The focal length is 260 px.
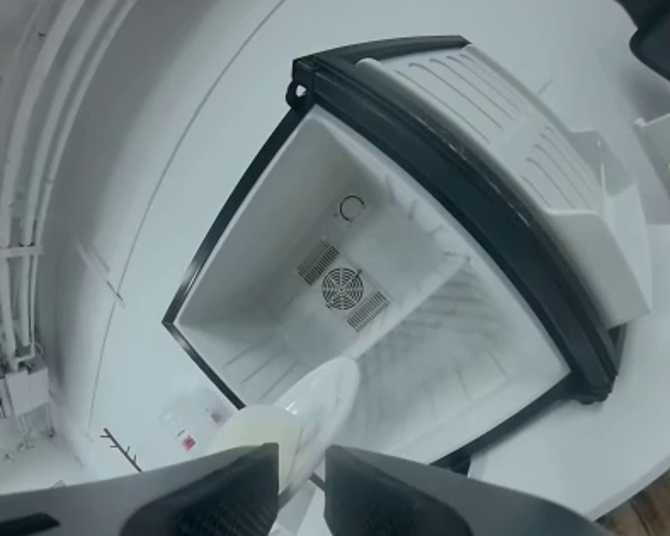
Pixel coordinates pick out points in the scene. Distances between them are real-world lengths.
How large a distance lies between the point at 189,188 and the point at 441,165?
1.20m

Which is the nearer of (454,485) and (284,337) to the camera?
(454,485)

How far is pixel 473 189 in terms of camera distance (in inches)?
8.25

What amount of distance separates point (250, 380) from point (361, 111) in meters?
0.39

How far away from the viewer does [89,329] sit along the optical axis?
4.796 feet

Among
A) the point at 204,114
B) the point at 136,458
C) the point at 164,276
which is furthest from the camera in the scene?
the point at 136,458

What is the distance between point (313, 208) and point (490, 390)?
392 millimetres

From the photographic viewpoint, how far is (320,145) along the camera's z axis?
0.32 metres

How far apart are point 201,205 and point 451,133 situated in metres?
1.14

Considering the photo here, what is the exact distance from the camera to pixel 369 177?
0.39 m

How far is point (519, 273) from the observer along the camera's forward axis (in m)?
0.22

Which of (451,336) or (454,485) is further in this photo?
(451,336)

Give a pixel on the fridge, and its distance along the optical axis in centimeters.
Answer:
(361,291), 48.2 centimeters

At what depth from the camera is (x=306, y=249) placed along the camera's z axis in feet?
1.66

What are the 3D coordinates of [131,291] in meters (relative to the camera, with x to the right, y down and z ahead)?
(-1.214, 0.099, 1.266)

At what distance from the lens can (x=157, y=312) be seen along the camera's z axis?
1.23 m

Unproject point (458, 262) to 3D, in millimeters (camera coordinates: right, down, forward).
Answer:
(140, -9, 284)

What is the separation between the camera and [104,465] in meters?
1.82

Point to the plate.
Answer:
[306,407]
